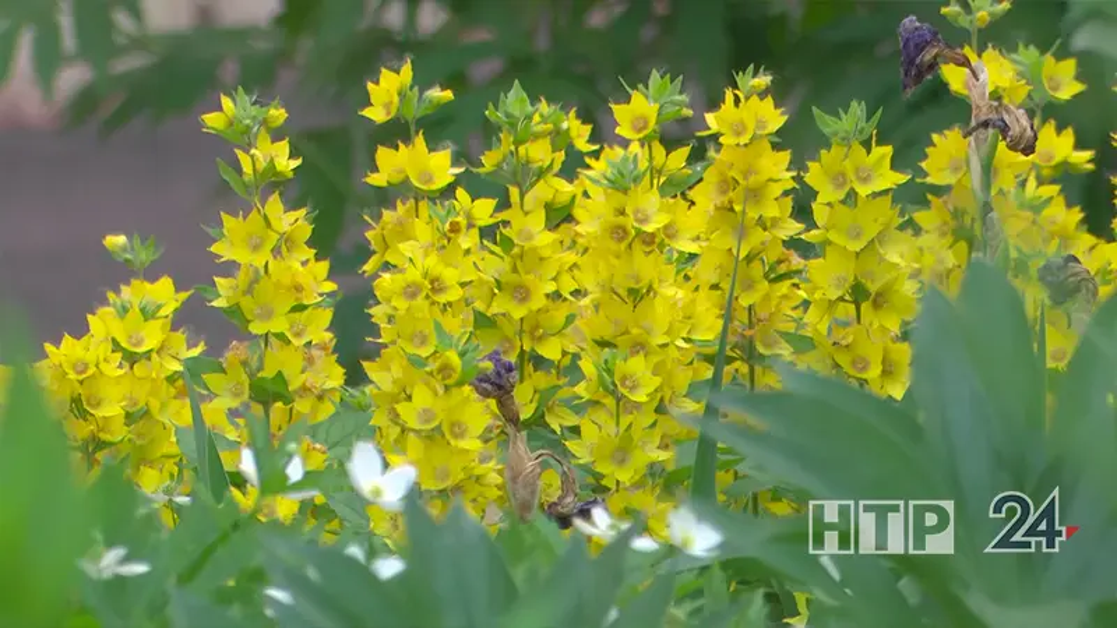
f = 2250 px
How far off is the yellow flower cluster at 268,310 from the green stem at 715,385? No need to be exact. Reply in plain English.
I'd say 272 mm.
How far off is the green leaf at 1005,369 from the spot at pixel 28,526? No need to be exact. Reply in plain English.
I'd say 356 mm.
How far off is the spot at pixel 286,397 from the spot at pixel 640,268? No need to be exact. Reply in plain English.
I'd say 194 mm.
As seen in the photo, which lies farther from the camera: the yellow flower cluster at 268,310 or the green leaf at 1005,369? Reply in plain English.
the yellow flower cluster
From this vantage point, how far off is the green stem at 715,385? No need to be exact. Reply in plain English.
Its depth is about 956 mm.
